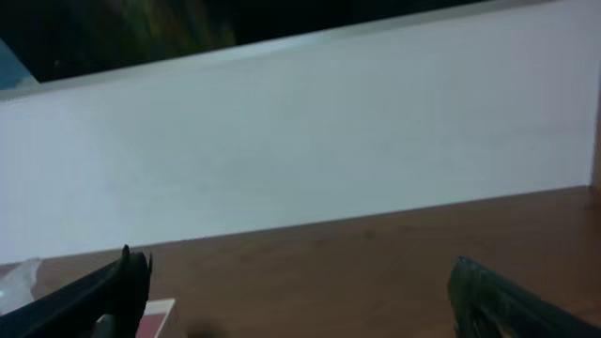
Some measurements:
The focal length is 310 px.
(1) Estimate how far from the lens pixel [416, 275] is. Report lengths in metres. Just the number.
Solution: 0.429
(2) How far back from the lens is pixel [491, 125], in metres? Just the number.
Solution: 0.559
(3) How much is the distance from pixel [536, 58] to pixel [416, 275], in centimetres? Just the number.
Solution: 43.0
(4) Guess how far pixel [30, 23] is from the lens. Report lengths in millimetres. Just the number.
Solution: 628
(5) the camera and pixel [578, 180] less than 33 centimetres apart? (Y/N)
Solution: N
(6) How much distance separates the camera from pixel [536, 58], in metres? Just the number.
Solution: 0.521
